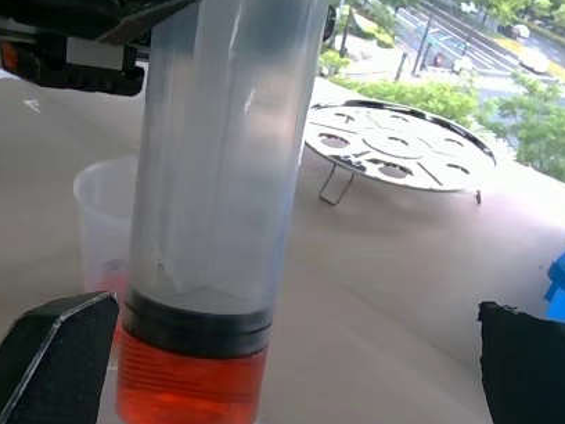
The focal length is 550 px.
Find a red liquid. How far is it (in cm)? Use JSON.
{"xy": [175, 396], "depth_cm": 13.3}
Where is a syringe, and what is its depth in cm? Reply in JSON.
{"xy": [233, 57], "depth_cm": 11.0}
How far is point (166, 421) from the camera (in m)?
0.136
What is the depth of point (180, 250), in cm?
12.5
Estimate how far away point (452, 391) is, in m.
0.316
